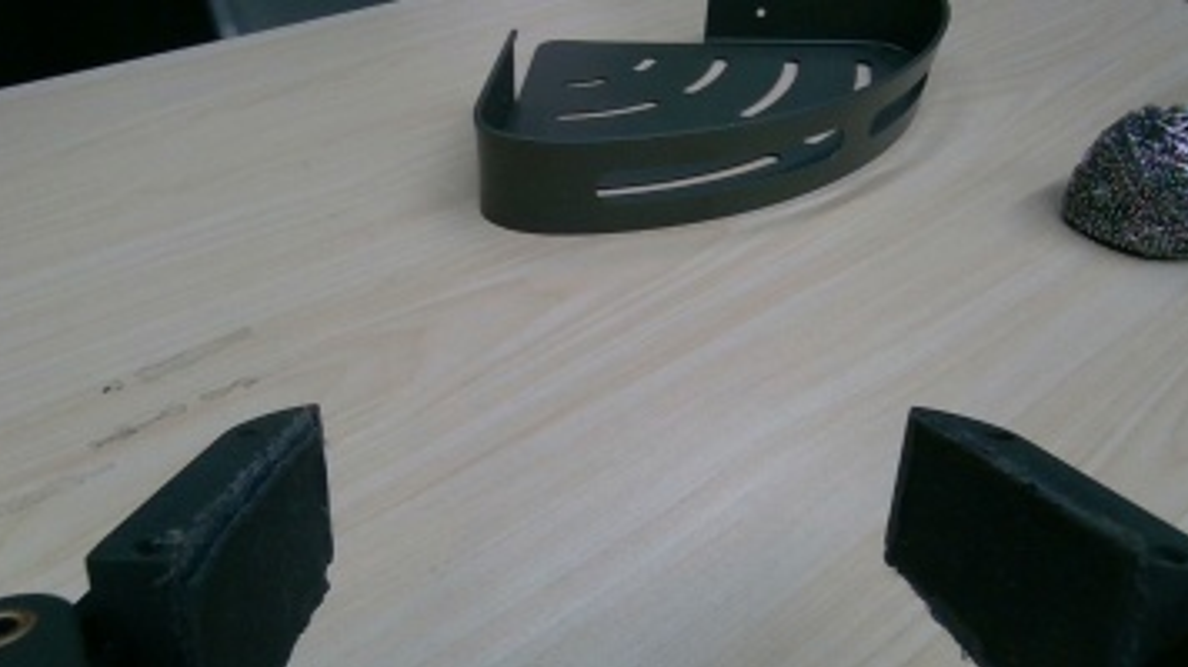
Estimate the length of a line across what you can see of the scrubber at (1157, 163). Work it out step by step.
Actual span ~ 5.5 cm
Endpoints: (1157, 108), (1157, 258)
Span in pixels = 258 - 108 = 150 px
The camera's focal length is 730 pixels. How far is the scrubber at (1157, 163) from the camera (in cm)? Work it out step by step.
Depth = focal length * actual span / span in pixels = 730 * 5.5 / 150 = 26.8 cm
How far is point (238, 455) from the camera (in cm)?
8.2
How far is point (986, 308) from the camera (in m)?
0.259
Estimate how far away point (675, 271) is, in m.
0.279
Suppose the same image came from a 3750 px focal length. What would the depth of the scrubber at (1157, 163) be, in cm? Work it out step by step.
Depth = focal length * actual span / span in pixels = 3750 * 5.5 / 150 = 137.5 cm
